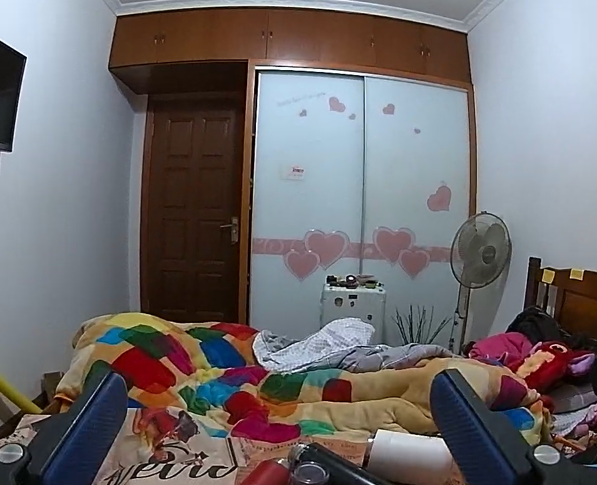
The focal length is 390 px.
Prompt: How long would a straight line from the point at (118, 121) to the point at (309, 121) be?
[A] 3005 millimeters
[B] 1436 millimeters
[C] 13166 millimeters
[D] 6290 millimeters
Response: B

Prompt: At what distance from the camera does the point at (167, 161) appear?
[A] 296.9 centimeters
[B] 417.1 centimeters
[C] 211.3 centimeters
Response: A

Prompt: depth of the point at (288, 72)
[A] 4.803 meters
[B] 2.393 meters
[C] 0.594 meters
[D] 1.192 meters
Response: B

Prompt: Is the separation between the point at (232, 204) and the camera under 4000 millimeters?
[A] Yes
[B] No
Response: A

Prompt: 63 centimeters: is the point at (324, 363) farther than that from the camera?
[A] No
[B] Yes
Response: B

